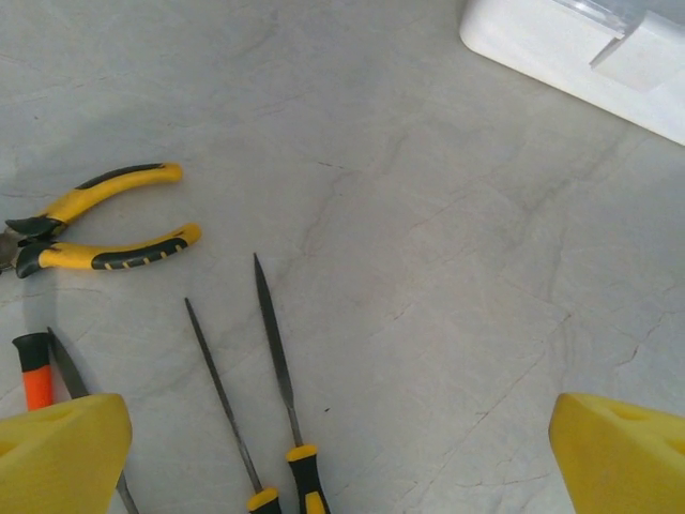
Prompt: Can you estimate how far the case located at (578,47) is from the point at (599,140) (centimeters)?
Response: 7.9 centimeters

Prompt: Along the viewing direction, how far away is the point at (411,32) (centimeters)?
Response: 35.1 centimeters

Prompt: Quick one: depth of the case located at (578,47) (centimeters)?
Response: 32.3 centimeters

Prompt: Estimate how far from the lens the point at (142,365) is. Report lengths in centimeters.
Response: 22.9 centimeters

Prompt: What's the depth of the point at (543,322) in this frame (centimeters)?
Response: 28.5 centimeters

Prompt: What's the range from the camera to the point at (599,140) (centimeters)?
Response: 35.2 centimeters

